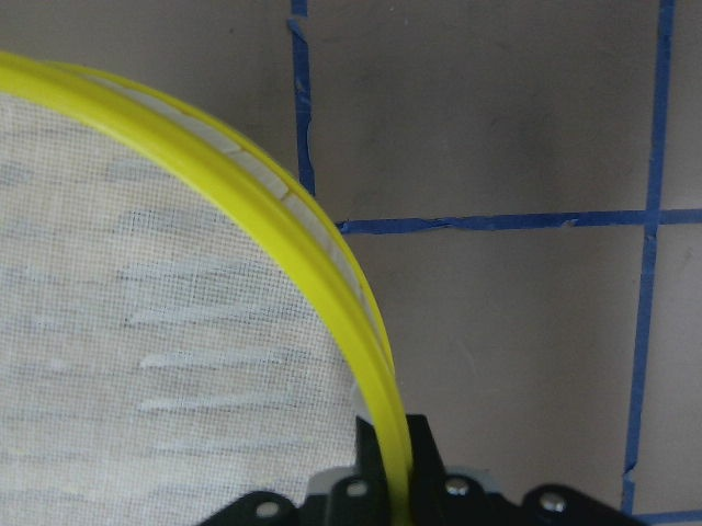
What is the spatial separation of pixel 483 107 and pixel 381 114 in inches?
2.66

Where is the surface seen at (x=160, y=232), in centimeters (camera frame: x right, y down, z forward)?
(-5.2, -0.8, 13.8)

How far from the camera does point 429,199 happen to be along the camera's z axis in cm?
34.5

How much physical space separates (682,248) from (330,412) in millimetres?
325

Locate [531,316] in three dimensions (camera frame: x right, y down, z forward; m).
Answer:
(0.127, 0.038, 0.364)

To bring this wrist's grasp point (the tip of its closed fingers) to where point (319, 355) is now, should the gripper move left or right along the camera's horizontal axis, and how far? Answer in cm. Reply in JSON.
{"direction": "left", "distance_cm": 2.1}

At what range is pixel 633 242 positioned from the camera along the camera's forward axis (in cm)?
35.8

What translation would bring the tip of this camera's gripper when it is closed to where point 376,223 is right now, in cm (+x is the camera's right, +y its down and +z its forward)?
(0.4, -8.5, 18.6)

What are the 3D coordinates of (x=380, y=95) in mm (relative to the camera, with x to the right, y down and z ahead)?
(17, -109, 331)

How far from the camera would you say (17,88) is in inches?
3.95

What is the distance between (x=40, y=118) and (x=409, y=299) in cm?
26.5

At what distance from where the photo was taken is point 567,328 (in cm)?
36.7

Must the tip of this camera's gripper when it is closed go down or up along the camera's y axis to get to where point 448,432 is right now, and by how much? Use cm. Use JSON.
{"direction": "down", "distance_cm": 6.8}

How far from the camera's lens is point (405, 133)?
33.6 centimetres

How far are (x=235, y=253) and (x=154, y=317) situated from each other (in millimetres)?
31

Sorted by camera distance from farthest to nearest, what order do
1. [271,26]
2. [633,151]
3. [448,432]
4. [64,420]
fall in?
[448,432] > [633,151] > [271,26] > [64,420]

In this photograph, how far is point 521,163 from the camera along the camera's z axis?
34.4cm

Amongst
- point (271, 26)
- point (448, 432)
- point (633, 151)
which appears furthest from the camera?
point (448, 432)

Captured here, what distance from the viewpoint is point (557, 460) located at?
0.387 m

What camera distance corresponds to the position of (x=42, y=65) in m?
0.103

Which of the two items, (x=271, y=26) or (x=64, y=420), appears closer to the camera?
(x=64, y=420)

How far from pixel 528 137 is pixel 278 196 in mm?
273

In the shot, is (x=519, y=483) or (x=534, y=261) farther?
(x=519, y=483)

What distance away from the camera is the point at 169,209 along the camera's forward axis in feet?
0.445

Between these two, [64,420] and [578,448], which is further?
[578,448]

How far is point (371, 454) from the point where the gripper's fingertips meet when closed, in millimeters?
30

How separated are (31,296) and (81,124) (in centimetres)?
5.2
